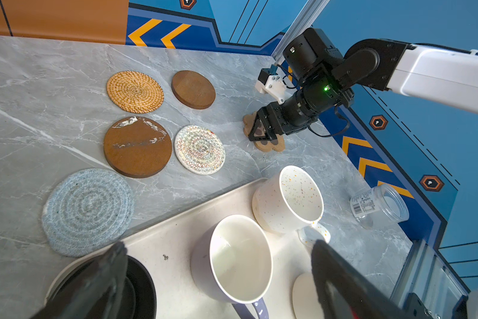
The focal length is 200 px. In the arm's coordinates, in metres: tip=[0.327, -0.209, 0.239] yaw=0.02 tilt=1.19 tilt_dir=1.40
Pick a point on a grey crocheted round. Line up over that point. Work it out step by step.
Grey crocheted round: pixel (88, 207)
Where the gripper would land: (141, 291)
Offset right in the image ≈ -0.088 m
Offset up in the image ≈ 0.084 m
Image right, in the arm's axes = (cos(yaw), sin(yaw)) = (cos(0.02), sin(0.02)) = (1.000, 0.020)
Image up, in the arm's axes = (-sin(yaw), cos(yaw)) = (-0.020, 1.000)
Move = offset right · image right + offset up · image up = -0.088 · (1.000, 0.020) + 0.084 · (-0.020, 1.000) = (-0.090, 0.082) m
Target = tip + move = (0.327, -0.209) + (-0.090, 0.082) = (0.237, -0.127) m
Length of the move = √((-0.090)² + 0.082²) = 0.122 m
Already lined up (within 0.02 m)? 0.122 ≥ 0.02, so no
